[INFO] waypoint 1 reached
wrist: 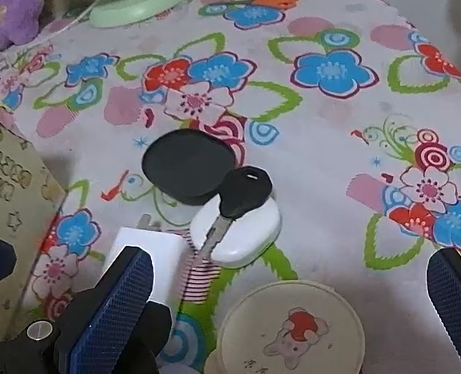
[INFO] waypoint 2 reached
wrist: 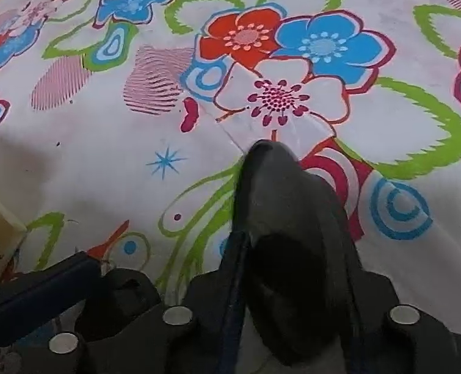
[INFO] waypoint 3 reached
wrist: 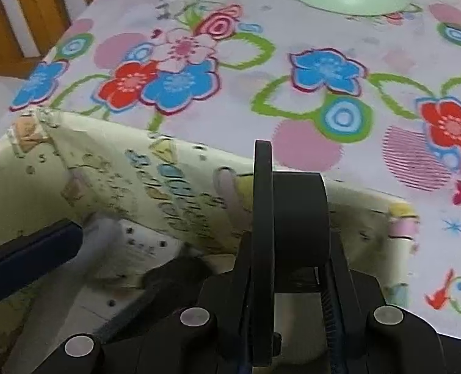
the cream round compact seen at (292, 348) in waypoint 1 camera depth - 172mm
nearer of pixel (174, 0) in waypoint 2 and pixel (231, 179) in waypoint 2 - Pixel (231, 179) in waypoint 2
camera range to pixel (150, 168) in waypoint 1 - 264mm
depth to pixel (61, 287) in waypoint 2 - 122mm
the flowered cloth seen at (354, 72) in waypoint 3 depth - 316mm
